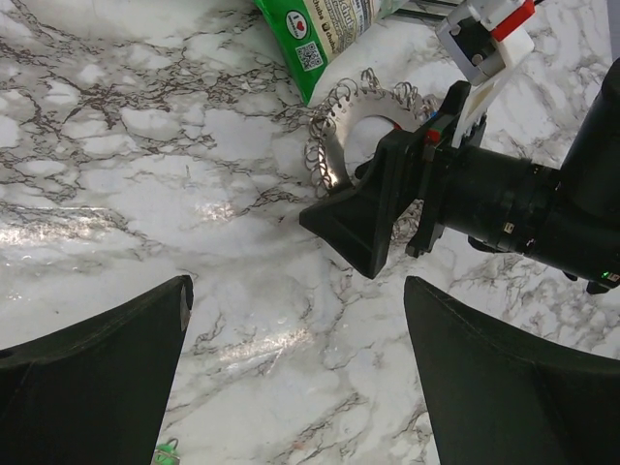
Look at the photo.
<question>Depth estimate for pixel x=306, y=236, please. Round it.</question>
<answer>approx. 33 centimeters</answer>
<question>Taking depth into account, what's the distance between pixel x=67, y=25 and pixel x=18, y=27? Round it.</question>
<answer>approx. 3 centimeters</answer>
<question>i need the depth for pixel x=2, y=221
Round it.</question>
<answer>approx. 23 centimeters</answer>
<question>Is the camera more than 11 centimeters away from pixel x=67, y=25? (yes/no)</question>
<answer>yes</answer>
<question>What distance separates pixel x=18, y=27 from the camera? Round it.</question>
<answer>approx. 24 centimeters</answer>
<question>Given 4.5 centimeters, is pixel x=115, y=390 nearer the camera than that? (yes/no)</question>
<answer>no</answer>
